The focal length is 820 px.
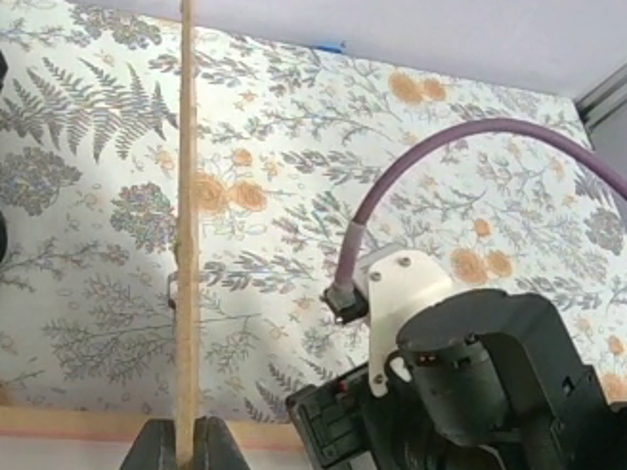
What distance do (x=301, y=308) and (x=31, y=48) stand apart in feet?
0.97

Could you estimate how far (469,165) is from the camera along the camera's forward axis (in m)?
0.85

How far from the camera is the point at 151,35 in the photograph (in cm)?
72.0

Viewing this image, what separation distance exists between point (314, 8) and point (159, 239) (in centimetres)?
29.6

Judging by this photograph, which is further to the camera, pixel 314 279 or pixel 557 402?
pixel 314 279

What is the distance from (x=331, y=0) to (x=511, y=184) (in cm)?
26.1

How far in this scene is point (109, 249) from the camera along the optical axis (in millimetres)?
586

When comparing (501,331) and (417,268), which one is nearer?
(501,331)

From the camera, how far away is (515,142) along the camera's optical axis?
0.92 meters

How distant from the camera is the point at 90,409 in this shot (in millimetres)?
515

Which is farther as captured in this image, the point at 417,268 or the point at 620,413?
the point at 417,268

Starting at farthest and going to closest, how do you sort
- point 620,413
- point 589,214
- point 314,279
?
point 589,214 → point 314,279 → point 620,413

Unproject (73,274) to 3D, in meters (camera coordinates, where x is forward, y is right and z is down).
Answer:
(0.561, -0.169, 0.027)

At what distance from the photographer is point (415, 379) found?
15.54 inches

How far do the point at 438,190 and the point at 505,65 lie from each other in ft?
0.70

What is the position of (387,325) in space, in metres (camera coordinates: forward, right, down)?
(0.455, 0.038, 0.050)

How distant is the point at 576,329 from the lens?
809 millimetres

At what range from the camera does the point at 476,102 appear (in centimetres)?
91.8

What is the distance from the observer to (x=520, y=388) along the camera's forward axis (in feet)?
1.22

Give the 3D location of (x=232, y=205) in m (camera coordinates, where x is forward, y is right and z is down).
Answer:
(0.667, -0.067, -0.023)

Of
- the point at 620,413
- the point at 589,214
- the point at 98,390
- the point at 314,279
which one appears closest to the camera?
the point at 620,413

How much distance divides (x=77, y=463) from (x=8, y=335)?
0.10m

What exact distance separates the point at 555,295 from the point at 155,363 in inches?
16.87
